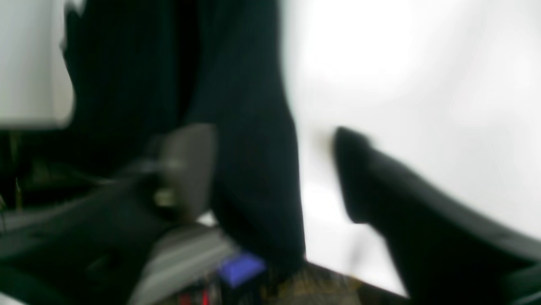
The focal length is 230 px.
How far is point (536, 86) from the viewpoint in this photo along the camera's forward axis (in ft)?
0.32

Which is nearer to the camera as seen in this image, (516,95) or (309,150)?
(516,95)

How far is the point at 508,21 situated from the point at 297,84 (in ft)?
0.36

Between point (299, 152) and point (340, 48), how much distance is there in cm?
7.2

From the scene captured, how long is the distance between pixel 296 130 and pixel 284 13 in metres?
0.09

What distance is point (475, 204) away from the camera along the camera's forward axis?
4.42 inches

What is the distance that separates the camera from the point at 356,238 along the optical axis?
0.15 m

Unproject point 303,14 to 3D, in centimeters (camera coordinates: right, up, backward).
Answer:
(2.3, 9.7, -16.2)

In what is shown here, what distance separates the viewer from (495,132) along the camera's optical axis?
0.352 feet

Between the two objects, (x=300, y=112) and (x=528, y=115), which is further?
(x=300, y=112)

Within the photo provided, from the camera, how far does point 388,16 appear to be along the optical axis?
0.13m

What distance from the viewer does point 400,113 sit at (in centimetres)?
13.0

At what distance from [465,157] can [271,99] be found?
0.404ft

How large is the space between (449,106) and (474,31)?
3.6 centimetres

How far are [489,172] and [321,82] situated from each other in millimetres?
102

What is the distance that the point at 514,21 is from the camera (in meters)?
0.10

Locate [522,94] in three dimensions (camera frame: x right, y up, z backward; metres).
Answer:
(0.113, 0.026, -0.101)

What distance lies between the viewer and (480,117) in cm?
11.0

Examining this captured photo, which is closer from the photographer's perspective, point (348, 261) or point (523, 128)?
point (523, 128)

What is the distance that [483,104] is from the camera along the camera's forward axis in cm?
10.9

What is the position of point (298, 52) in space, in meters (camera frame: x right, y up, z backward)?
(0.020, 0.072, -0.166)
